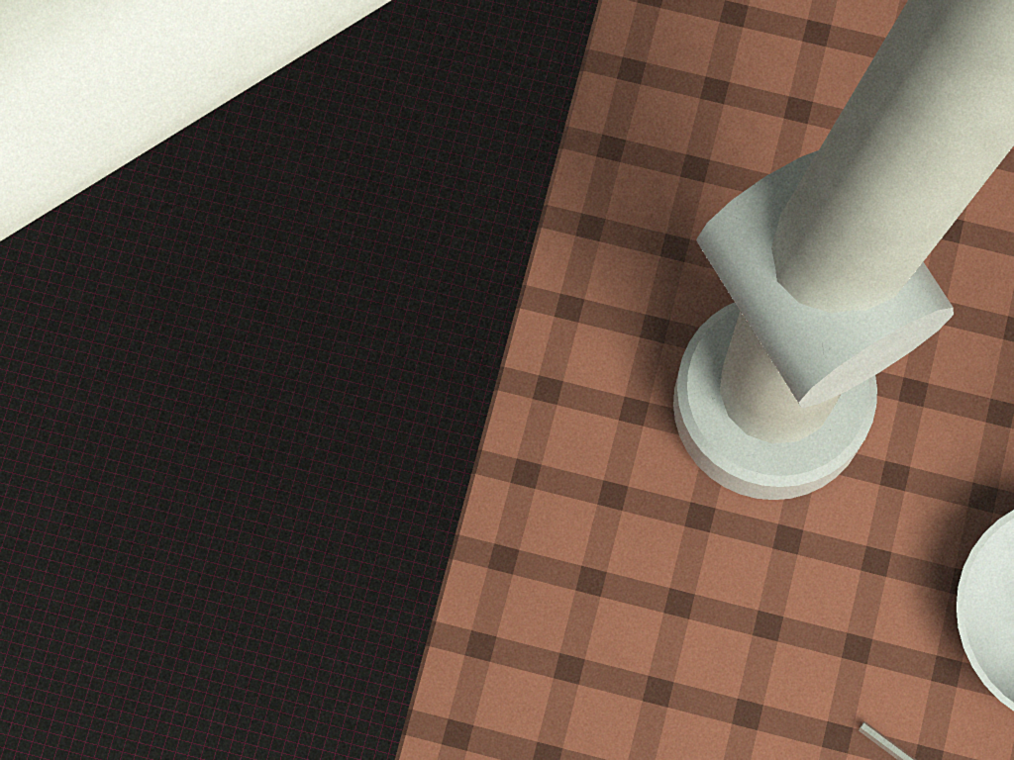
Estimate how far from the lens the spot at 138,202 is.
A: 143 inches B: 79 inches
B
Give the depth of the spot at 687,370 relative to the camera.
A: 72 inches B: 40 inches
B
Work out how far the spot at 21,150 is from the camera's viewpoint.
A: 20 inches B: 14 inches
B
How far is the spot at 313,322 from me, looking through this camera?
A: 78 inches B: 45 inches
A
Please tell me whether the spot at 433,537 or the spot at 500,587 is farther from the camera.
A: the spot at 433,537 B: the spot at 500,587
A
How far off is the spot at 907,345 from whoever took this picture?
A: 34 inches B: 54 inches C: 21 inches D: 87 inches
A
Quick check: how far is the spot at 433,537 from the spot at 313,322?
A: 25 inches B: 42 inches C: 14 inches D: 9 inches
D
